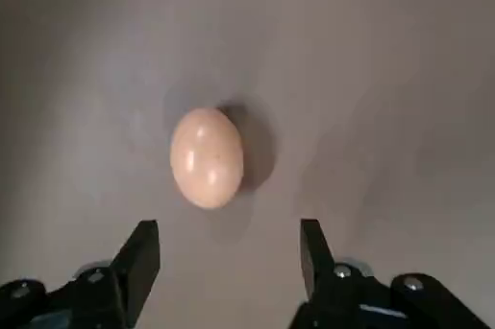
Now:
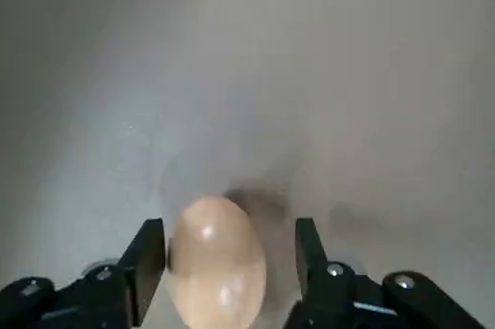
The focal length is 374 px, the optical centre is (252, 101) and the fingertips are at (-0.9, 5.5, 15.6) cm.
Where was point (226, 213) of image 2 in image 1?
[215, 121]
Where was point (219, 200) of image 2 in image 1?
[210, 111]
